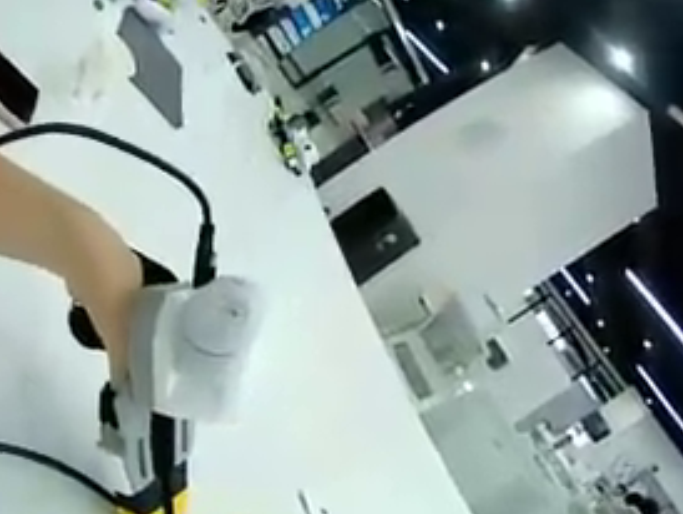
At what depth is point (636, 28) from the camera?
3.004 meters

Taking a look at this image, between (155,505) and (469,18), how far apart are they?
5.618 meters

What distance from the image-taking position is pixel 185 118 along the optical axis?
3.124 feet

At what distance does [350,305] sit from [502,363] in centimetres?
163.5

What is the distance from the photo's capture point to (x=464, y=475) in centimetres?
117.1

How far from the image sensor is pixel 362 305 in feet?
4.575

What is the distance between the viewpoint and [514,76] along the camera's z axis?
359.5 cm

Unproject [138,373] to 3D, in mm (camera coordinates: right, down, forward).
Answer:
(-115, 58, 268)

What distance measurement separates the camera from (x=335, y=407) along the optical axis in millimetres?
803

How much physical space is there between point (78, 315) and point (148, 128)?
0.533 metres

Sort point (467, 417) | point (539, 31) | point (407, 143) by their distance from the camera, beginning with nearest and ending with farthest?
point (467, 417) → point (407, 143) → point (539, 31)

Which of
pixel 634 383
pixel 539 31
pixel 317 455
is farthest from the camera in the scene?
pixel 634 383

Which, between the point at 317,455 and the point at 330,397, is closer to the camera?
the point at 317,455

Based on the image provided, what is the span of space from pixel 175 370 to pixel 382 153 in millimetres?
3517

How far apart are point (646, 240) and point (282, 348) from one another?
4.803 m

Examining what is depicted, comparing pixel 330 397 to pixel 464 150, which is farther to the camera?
pixel 464 150

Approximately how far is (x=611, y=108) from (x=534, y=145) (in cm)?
64.2

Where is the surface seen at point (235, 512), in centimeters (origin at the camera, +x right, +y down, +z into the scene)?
(-11.1, 22.2, 43.3)

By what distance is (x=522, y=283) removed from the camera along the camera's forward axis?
363.7 cm

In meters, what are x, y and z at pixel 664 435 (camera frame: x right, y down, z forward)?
(3.295, 1.920, 4.523)

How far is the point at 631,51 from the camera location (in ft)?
10.399

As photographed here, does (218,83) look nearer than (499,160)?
Yes

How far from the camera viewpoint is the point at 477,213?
319.8 centimetres
